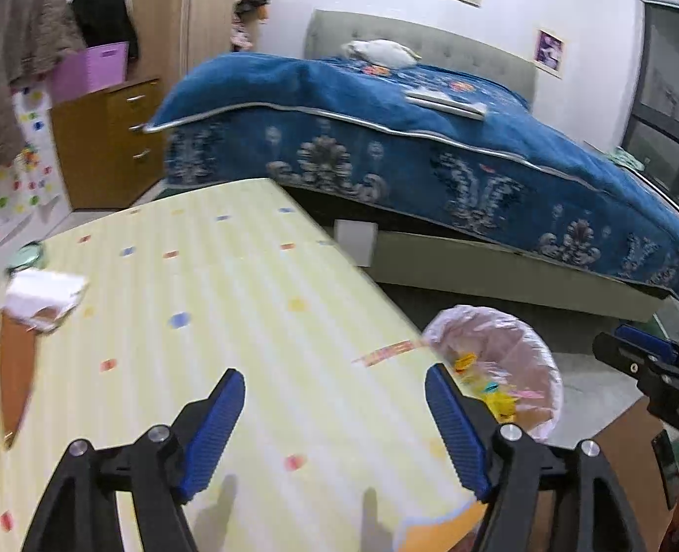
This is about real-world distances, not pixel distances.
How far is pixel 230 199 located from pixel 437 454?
0.376 metres

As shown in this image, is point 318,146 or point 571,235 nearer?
point 318,146

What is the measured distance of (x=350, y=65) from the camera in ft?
5.407

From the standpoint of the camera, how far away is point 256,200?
1.264 ft

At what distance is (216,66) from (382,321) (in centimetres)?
49.5

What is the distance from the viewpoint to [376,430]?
0.565 feet

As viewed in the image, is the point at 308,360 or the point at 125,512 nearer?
the point at 125,512

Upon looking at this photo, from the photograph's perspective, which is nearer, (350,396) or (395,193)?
(350,396)

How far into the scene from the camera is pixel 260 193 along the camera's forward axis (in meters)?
0.404

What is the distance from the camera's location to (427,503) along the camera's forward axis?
0.443 feet

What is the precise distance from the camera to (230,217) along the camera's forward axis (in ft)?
1.138

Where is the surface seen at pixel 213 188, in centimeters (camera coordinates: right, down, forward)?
(-18.5, -13.3, 41.0)

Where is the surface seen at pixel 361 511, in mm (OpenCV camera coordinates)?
(13, 129, 130)

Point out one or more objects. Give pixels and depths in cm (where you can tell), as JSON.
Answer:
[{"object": "pale pink plastic bag", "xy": [498, 354], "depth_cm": 51.5}, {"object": "crumpled white paper scrap", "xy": [45, 293]}, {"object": "deep blue floral bedspread", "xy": [434, 152], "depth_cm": 48.7}, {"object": "table", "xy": [246, 310], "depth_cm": 23.8}, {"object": "purple box", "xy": [89, 68]}]

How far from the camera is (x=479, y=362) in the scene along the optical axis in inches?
21.15

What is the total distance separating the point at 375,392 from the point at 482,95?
2.106 m

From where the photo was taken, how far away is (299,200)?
59.8 cm

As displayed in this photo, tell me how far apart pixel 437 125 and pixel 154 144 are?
4.599ft
